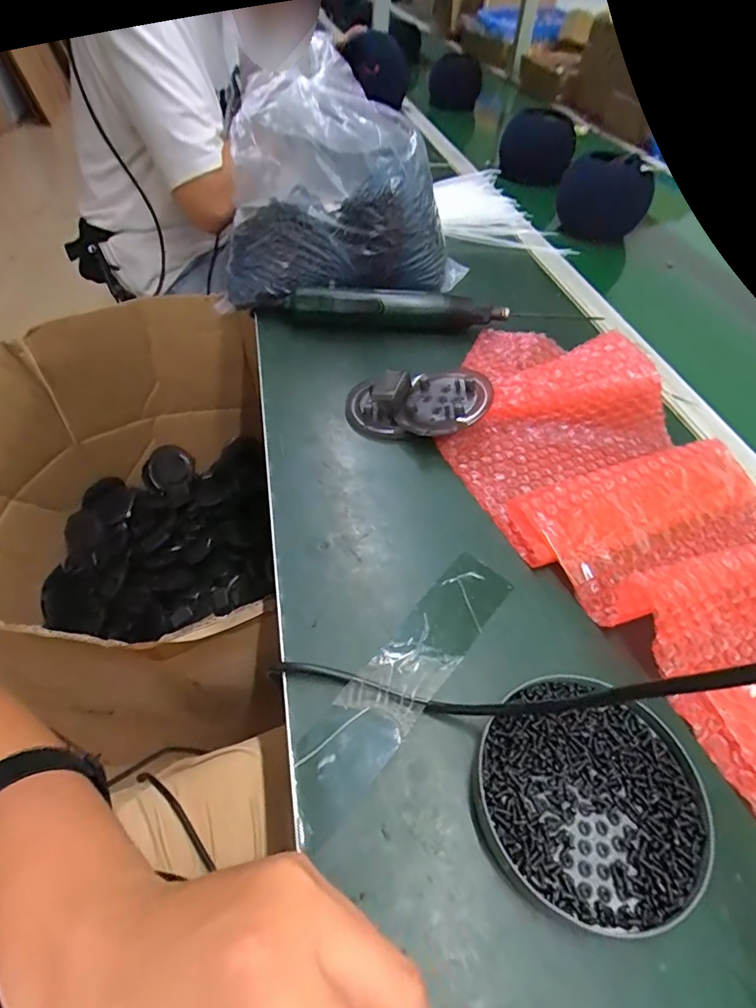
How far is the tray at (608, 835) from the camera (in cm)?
25.8
